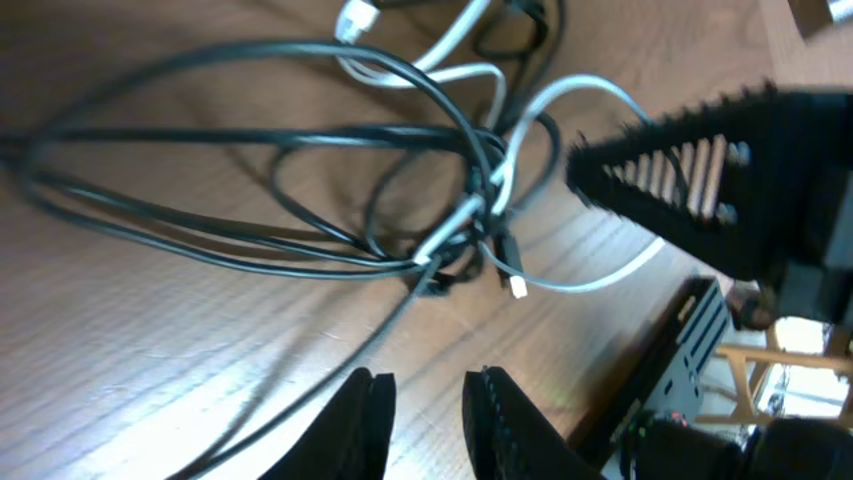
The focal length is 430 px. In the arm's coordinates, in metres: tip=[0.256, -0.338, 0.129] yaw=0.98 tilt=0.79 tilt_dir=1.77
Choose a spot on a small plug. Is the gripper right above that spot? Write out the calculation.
Small plug: at (508, 254)
Where the gripper would land: (262, 326)
Gap right in the picture: about 0.153 m
Gap up in the picture: about 0.039 m
Picture right, in the arm's axes = (cos(yaw), sin(yaw)) = (cos(0.98), sin(0.98)) = (0.557, 0.830)
Picture up, in the arm's axes = (-sin(yaw), cos(yaw)) = (-0.830, 0.557)
Move = gap right * picture right + gap up * picture up = 0.153 * (0.557, 0.830) + 0.039 * (-0.830, 0.557) = (0.053, 0.149) m
Target = tip + move = (0.256, -0.338) + (0.053, 0.149) = (0.309, -0.189) m
Length of the move = sqrt(0.053^2 + 0.149^2) = 0.158 m
Lined up (within 0.02 m)? 0.158 >= 0.02, so no
